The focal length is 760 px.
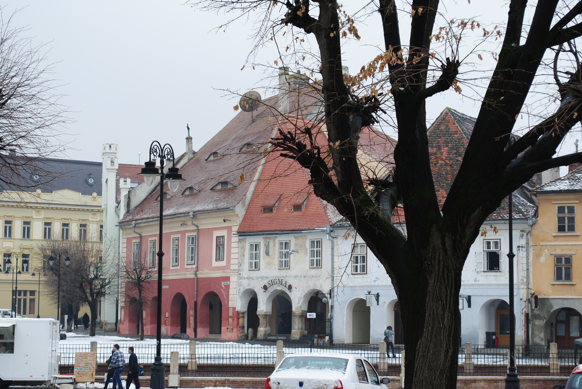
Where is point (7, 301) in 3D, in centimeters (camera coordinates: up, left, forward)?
(-1051, 2791, 7494)

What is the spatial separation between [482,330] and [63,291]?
109 ft

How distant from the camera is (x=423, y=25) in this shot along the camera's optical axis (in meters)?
8.81

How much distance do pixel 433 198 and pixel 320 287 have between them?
34.3 m

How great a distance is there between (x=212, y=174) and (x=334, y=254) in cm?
1259

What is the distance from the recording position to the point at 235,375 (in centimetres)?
2598

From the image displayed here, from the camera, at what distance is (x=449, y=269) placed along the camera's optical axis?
8.49 meters

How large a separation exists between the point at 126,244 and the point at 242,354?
30383 mm

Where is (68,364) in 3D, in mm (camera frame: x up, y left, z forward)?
(-6166, 8056, 27516)

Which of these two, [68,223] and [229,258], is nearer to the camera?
[229,258]

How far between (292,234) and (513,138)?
33137mm

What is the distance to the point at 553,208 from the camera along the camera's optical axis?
38812mm

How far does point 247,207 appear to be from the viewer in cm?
4703

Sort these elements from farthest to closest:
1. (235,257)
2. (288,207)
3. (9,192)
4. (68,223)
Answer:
(68,223), (235,257), (288,207), (9,192)

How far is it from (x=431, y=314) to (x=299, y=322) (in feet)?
116

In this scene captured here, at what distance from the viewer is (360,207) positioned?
339 inches

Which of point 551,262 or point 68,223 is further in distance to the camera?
point 68,223

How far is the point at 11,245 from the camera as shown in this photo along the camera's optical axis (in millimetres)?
75312

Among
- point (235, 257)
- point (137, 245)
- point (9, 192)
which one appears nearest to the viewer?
point (9, 192)

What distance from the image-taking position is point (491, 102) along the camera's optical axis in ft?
27.5

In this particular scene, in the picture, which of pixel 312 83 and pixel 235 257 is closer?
pixel 312 83

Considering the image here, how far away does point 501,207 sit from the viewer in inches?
1519

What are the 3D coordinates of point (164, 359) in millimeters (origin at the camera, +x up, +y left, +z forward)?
(-6444, 4947, 29750)
